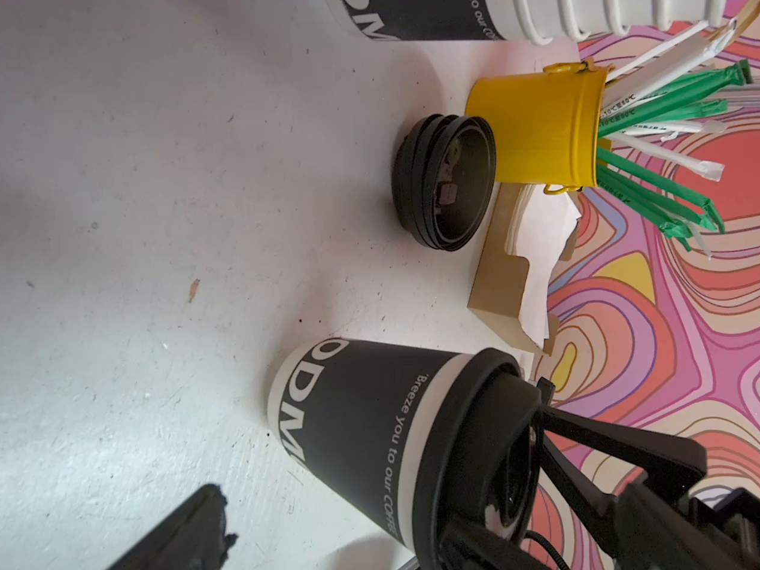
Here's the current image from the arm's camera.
Answer left or right: which side of the hand is the black lid at x=476, y=419 on in the photo?
right
Sideways direction to move the gripper away from the black paper cup at x=365, y=419?
right
If the gripper moves 100 mm forward, will its fingertips overshoot the black lid at x=476, y=419?
yes
